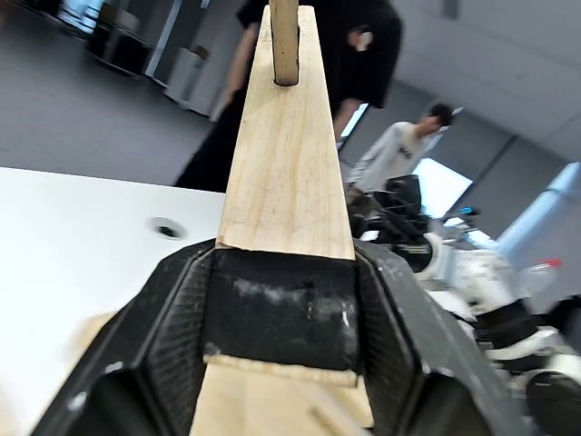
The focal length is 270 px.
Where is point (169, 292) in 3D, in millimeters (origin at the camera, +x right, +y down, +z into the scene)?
(-27, 14, 62)

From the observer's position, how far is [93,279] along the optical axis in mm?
277

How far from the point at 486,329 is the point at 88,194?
55.7 cm

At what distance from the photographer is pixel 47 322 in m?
0.217

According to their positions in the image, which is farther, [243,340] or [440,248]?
[440,248]

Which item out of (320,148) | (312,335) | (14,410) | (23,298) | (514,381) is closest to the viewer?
(312,335)

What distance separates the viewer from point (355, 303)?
0.230 ft

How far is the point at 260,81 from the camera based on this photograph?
12.6 centimetres

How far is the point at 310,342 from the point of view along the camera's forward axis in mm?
66

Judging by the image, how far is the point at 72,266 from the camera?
10.87 inches

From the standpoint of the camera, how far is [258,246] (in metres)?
0.080

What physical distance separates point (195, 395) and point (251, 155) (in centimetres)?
7.9

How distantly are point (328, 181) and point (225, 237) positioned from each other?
41mm

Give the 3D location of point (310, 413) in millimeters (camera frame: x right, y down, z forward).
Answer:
(20, 171, 260)

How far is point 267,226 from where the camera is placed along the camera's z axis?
0.085 metres

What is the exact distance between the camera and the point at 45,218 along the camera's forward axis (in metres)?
0.311

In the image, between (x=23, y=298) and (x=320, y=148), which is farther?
(x=23, y=298)

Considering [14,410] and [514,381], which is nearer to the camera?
[14,410]

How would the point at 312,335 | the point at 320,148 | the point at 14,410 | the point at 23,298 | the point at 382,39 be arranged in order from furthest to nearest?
1. the point at 382,39
2. the point at 23,298
3. the point at 14,410
4. the point at 320,148
5. the point at 312,335

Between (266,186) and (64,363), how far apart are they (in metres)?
0.217

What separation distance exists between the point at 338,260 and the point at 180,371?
0.046 m

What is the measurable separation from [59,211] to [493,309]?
0.539 m

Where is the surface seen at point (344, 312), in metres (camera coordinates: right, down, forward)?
(0.014, 0.020, 0.069)
